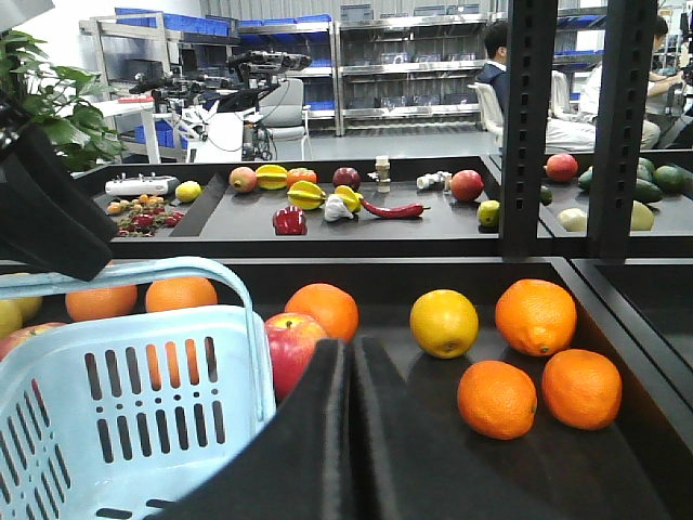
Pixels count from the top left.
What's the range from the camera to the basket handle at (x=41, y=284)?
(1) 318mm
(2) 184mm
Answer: (1) 318mm
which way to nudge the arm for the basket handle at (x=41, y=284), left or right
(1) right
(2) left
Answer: (2) left
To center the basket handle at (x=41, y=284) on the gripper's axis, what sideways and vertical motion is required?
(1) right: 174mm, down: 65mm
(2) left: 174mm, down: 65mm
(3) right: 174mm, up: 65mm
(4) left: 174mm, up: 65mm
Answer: (2) left: 174mm, down: 65mm
